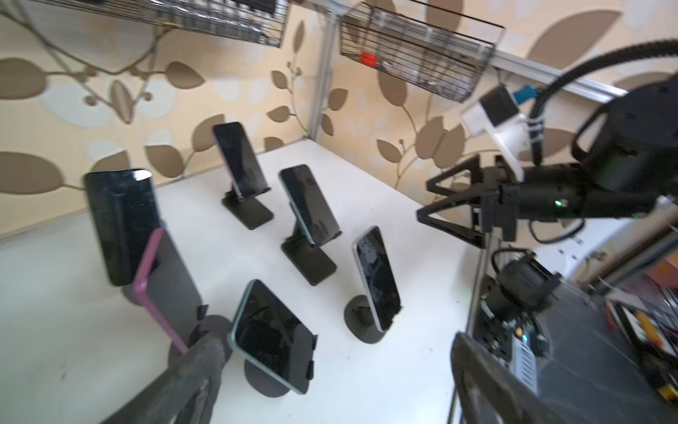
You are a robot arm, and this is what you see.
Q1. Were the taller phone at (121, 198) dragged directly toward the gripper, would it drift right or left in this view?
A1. right

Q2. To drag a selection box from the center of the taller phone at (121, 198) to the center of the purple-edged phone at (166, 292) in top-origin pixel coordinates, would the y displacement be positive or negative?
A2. positive

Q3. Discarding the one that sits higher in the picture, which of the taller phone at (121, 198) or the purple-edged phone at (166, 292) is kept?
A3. the purple-edged phone

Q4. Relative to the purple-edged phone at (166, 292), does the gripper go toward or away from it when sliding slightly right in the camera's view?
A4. away from

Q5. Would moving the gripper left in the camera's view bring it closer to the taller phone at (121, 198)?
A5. yes

